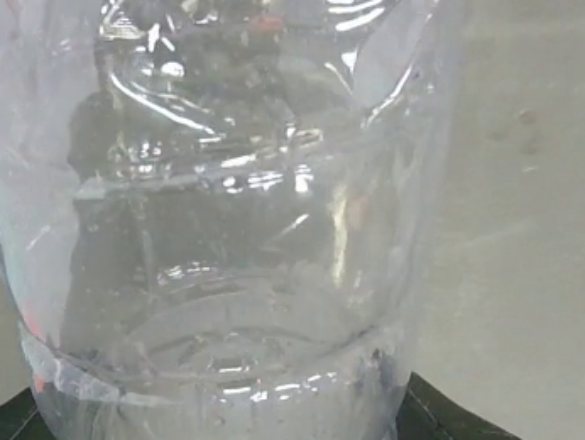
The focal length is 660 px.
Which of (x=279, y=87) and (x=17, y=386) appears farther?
(x=17, y=386)

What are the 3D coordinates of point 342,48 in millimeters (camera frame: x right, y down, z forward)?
(15, -52, 211)

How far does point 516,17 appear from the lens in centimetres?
21.8

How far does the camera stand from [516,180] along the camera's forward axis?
235 millimetres

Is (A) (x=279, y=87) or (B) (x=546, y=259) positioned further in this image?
(B) (x=546, y=259)

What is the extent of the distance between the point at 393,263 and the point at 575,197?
6.6 cm

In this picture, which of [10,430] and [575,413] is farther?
[575,413]

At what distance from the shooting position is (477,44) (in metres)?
0.220

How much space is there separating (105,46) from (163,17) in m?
0.019

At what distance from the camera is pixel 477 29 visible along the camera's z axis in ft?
0.718

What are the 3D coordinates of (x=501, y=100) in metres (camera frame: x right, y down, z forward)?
(0.067, -0.038, 0.226)

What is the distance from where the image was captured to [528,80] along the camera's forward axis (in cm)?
22.5

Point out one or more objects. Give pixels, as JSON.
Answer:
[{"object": "clear bottle", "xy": [205, 217]}]

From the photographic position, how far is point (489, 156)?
0.762 feet

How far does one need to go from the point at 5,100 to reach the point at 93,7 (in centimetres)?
4.0

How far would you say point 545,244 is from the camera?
0.244 m

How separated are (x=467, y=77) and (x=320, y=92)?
0.050 meters

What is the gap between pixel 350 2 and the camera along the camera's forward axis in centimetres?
20.9
